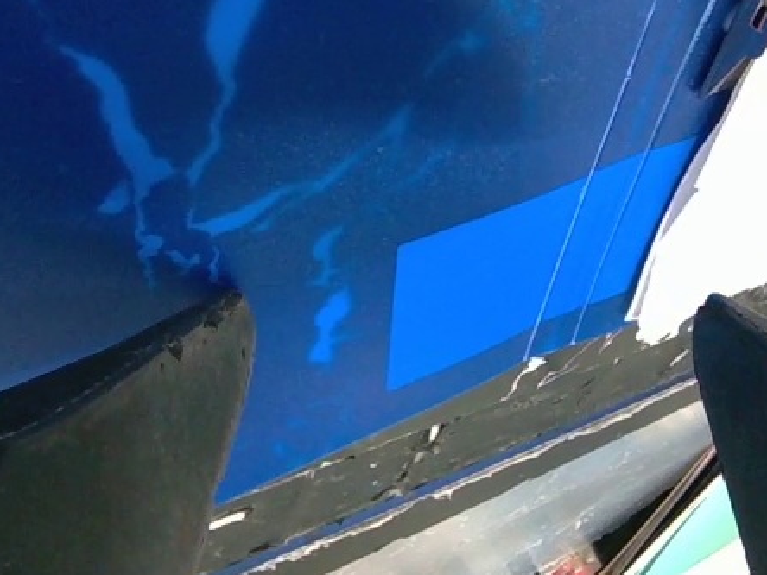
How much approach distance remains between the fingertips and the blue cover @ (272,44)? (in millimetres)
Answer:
Estimated 5 millimetres.
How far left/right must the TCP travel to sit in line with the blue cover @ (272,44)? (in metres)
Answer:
Approximately 0.028 metres to the left.
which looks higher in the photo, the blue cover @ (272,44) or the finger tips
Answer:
The blue cover @ (272,44) is higher in the photo.
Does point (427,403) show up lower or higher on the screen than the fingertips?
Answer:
Point (427,403) is lower in the shot.
